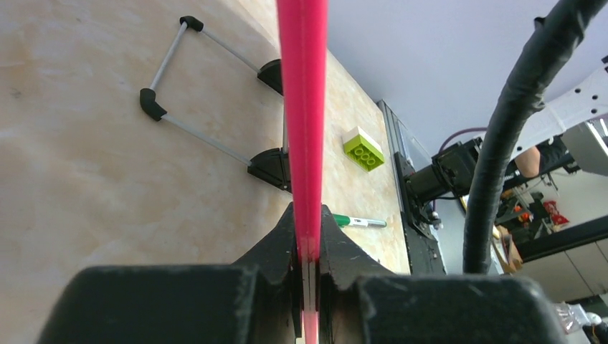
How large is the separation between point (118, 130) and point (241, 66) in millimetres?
192

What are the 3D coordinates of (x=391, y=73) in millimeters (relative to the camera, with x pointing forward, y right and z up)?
(784, 208, 250)

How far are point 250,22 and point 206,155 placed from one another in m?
0.276

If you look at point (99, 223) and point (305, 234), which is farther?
point (99, 223)

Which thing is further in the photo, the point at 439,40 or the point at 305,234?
the point at 439,40

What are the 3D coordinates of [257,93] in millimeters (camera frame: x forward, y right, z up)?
(362, -60, 92)

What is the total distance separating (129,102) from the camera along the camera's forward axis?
0.728 feet

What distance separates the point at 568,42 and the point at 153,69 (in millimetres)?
270

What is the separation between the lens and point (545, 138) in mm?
459

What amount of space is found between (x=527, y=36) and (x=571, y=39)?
2.709ft

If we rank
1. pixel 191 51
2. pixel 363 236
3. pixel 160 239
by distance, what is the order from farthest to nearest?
pixel 363 236 > pixel 191 51 > pixel 160 239

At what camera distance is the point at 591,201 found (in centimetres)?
383.5

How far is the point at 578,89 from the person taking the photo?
0.437m

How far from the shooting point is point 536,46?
0.228 feet

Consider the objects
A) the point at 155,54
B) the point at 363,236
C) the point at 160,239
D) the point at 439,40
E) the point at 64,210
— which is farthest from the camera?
the point at 439,40

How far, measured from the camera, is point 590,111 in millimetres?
434

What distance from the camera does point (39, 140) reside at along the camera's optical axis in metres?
0.166

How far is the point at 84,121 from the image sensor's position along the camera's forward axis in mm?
190

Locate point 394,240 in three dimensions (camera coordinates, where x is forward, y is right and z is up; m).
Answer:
(0.454, 0.126, -0.100)

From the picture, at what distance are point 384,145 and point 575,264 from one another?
14.434 ft

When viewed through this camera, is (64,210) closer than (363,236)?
Yes

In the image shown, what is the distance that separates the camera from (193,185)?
22.9 cm

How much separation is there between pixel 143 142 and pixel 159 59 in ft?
0.307
